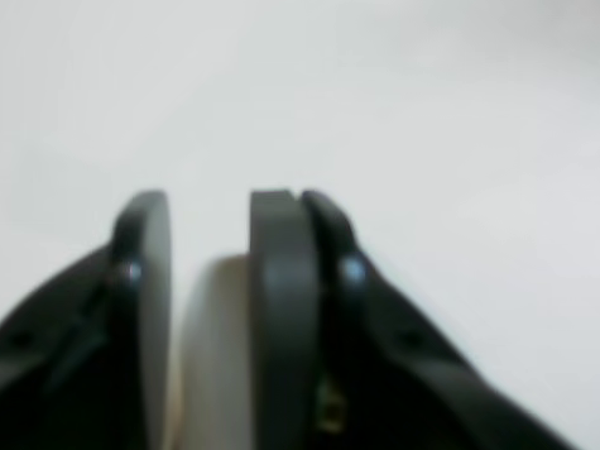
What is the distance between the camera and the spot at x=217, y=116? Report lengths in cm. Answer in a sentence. The distance between the lens and the spot at x=217, y=116 is 14.3 cm.
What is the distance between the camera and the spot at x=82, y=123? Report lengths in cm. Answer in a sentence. The distance between the lens and the spot at x=82, y=123 is 14.9 cm.
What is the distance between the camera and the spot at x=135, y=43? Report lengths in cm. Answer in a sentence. The distance between the lens and the spot at x=135, y=43 is 15.4 cm.
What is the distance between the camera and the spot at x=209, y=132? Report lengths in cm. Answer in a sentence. The distance between the lens and the spot at x=209, y=132 is 14.2 cm.
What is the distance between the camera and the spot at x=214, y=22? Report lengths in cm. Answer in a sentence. The distance between the lens and the spot at x=214, y=22 is 15.2 cm.
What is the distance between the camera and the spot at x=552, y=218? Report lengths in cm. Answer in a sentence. The distance between the lens and the spot at x=552, y=218 is 11.9 cm.
